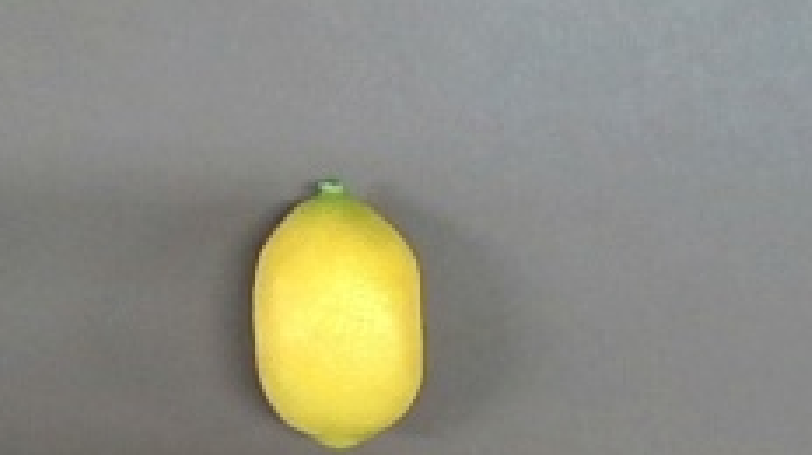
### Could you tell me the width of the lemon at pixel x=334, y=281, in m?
0.06 meters

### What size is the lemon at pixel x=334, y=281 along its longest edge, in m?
0.09 meters

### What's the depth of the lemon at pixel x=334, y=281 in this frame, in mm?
457 millimeters

